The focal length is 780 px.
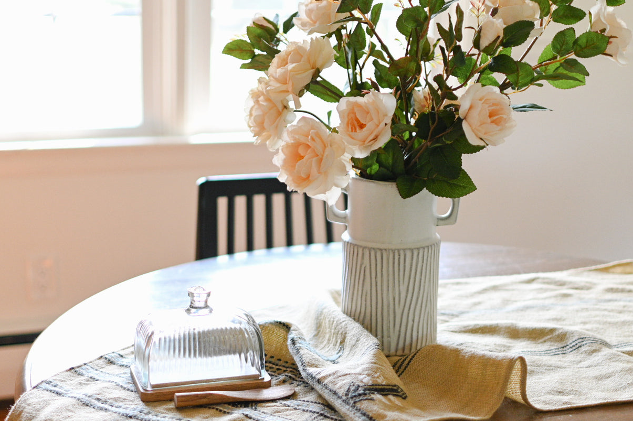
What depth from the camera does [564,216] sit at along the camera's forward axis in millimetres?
2851

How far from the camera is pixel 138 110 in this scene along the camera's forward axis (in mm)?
2481

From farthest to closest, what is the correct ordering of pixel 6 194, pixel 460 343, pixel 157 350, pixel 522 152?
pixel 522 152 → pixel 6 194 → pixel 460 343 → pixel 157 350

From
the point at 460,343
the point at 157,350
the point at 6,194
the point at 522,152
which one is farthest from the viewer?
the point at 522,152

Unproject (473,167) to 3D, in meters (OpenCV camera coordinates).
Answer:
(0.54, -0.15, 2.70)

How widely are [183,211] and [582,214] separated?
145 centimetres

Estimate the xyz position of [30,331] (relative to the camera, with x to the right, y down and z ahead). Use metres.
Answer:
(-0.86, 0.37, 2.37)

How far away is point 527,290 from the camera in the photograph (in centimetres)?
142

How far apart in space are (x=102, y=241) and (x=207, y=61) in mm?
645

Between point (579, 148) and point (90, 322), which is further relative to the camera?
point (579, 148)

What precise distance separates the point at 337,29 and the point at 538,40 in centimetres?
183

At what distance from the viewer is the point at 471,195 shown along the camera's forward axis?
272cm

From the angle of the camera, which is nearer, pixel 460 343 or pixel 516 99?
pixel 460 343

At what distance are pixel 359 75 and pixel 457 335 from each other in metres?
0.43

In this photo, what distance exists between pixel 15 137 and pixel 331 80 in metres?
1.02

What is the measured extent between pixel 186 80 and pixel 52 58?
15.7 inches

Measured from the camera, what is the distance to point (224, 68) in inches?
99.4

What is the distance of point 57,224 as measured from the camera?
235cm

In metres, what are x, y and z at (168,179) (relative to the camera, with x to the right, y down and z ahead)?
(-0.46, -0.10, 2.44)

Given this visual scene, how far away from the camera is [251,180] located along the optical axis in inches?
70.8

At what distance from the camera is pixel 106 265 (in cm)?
242

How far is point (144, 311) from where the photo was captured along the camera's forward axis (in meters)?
1.25

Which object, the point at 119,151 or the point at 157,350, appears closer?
the point at 157,350
